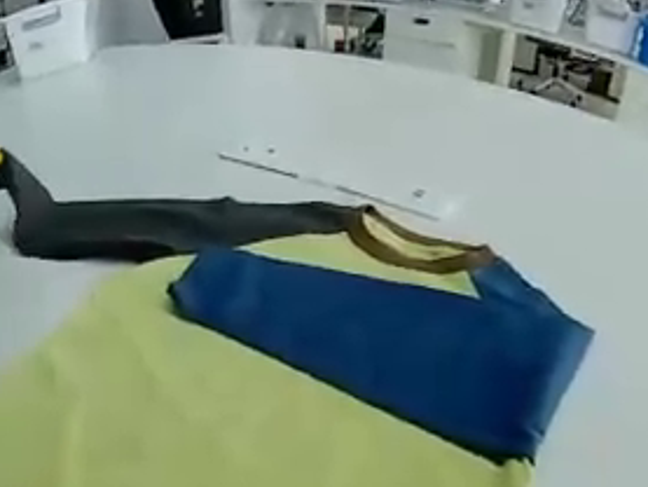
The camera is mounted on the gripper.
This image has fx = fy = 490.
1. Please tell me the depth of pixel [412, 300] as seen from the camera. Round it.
14 inches
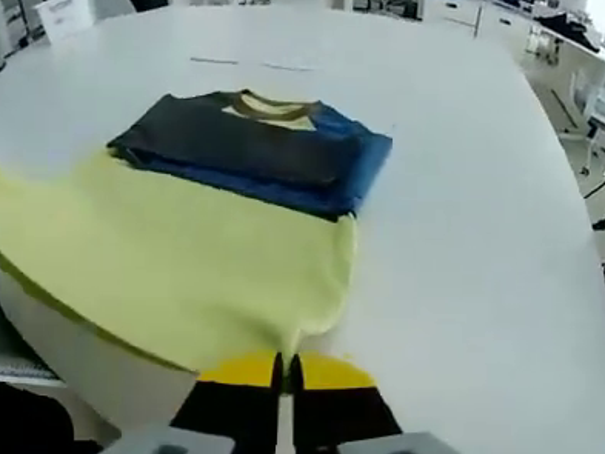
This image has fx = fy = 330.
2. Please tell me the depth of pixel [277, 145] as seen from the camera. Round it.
14 inches
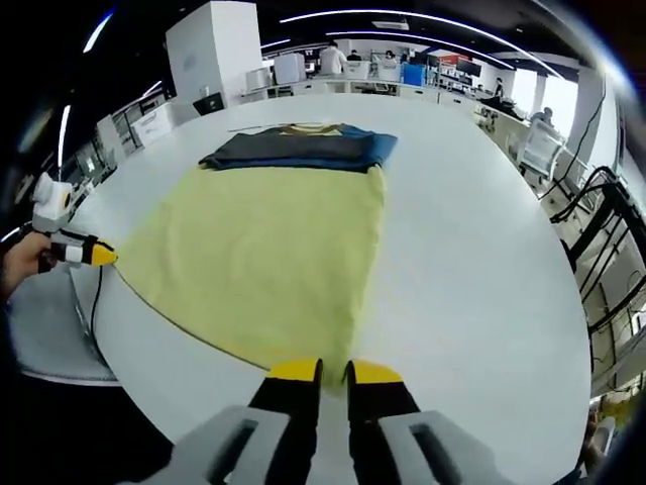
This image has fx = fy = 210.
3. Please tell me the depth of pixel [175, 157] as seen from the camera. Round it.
17 inches
